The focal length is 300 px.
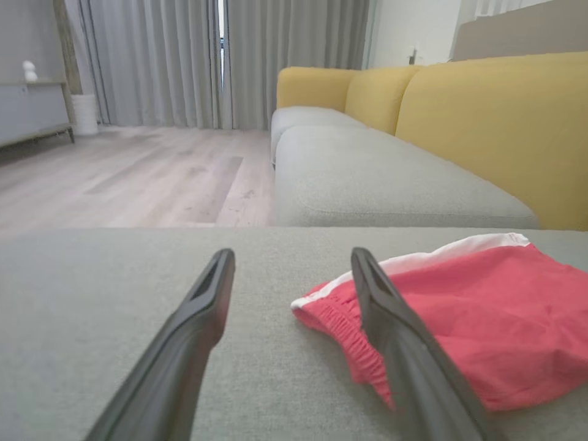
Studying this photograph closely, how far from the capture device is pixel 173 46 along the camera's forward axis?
325.1cm

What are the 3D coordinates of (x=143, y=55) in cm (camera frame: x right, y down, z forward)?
(-164.4, -180.3, 326.0)

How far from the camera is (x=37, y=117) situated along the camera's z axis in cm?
208.8

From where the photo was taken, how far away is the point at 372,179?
2.267ft

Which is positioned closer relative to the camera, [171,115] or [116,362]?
[116,362]

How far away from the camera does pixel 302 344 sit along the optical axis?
0.217 meters

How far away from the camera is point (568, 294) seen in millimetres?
239

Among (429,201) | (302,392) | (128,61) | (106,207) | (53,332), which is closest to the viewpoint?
(302,392)

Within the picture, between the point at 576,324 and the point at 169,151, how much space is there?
2.585 metres

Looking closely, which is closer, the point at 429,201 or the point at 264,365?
the point at 264,365

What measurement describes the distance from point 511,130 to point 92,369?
0.996 m

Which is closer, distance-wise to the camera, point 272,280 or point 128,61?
point 272,280

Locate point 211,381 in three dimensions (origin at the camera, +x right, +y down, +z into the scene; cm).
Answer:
(-5.4, 10.5, 18.8)

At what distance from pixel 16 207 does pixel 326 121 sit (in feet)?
5.239

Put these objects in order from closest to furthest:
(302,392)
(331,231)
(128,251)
(302,392) < (128,251) < (331,231)

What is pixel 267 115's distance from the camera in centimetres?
357.1

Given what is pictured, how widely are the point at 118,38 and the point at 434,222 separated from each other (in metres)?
3.890

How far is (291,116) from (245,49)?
184.7cm

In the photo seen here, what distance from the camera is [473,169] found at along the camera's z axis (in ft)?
3.085

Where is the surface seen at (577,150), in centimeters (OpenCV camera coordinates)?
(59.3, -14.8, 61.2)

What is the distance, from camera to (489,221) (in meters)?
0.610

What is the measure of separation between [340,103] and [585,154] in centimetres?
226.7

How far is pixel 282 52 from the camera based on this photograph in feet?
10.956
